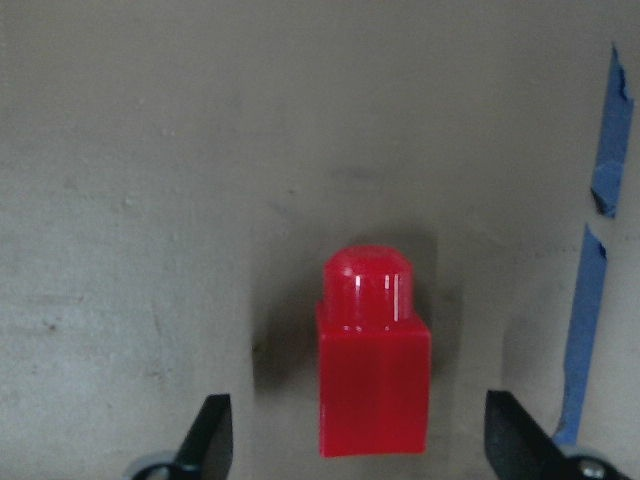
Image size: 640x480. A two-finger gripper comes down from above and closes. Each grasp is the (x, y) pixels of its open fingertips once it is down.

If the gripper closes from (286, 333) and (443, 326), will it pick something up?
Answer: Yes

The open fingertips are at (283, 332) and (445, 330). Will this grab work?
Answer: Yes

